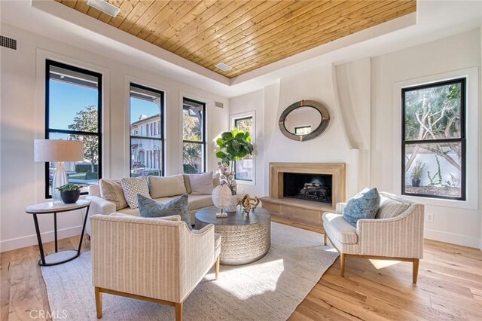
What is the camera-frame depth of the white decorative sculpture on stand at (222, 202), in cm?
243.2
